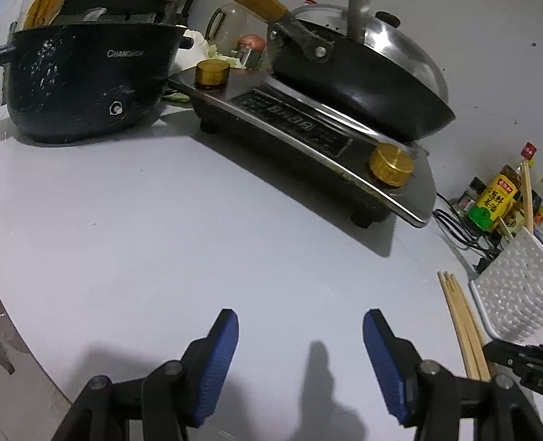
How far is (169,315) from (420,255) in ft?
0.960

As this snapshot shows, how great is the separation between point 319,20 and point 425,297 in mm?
336

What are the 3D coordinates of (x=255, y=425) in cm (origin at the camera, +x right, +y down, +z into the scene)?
(-1.0, 9.8, 10.1)

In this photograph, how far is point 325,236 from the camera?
24.8 centimetres

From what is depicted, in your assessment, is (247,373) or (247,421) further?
(247,373)

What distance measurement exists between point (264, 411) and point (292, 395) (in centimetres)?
1.9

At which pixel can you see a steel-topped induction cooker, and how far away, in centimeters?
(315, 139), 24.4 centimeters

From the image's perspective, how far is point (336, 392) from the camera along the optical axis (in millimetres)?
128

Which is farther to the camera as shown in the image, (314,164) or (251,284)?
(314,164)

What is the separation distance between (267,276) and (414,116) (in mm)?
260

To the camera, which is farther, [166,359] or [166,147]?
[166,147]

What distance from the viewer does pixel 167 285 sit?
0.150 m

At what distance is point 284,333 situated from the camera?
152 millimetres

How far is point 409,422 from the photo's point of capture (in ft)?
0.174

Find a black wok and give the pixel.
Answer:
(368, 92)

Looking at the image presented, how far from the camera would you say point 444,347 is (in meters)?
0.182

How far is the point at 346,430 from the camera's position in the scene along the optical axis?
0.359 ft

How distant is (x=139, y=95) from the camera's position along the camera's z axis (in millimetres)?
246

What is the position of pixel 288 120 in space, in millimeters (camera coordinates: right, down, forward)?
(16, -101, 257)
